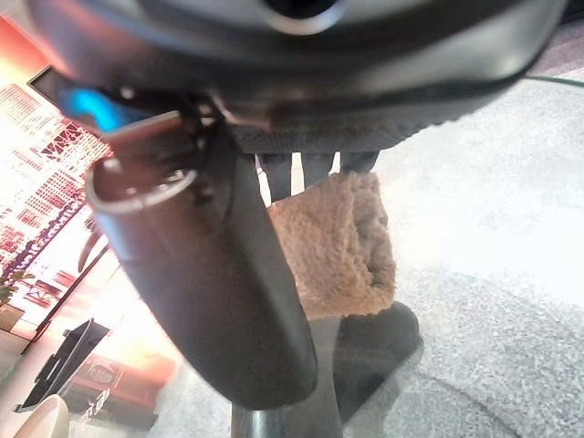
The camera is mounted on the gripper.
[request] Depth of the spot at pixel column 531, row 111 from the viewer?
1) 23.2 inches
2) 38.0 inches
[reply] 1
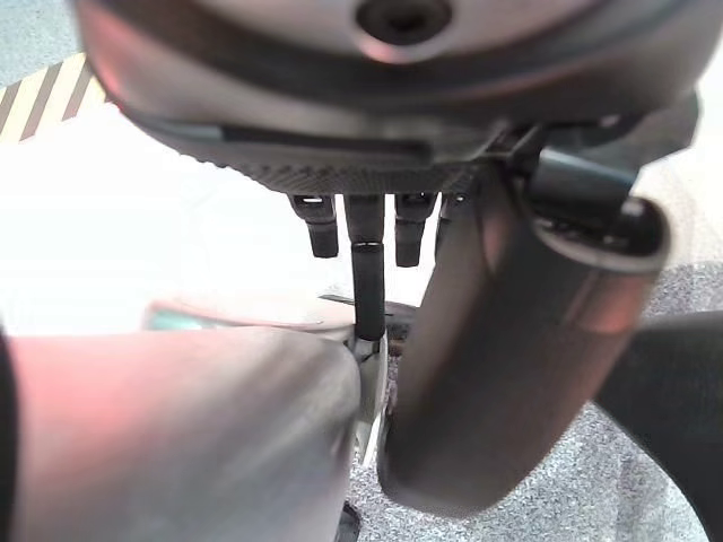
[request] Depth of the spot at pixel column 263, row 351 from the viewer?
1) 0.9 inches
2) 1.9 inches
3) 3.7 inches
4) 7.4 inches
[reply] 3
